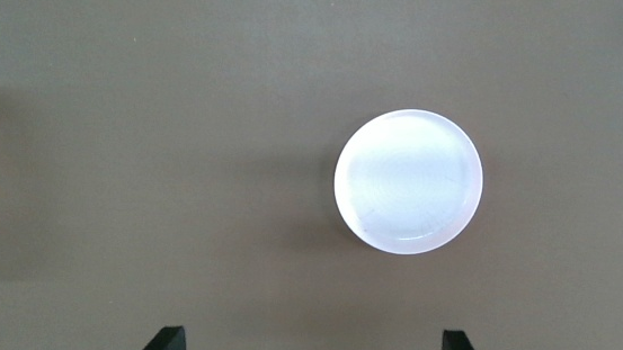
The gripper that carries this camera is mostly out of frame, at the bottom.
Q1. Which way and how far, on each of its three axes, should the hand travel to reach the white plate @ (407, 179)?
A1. 0.092 m to the right, 0.017 m up and 0.397 m forward.

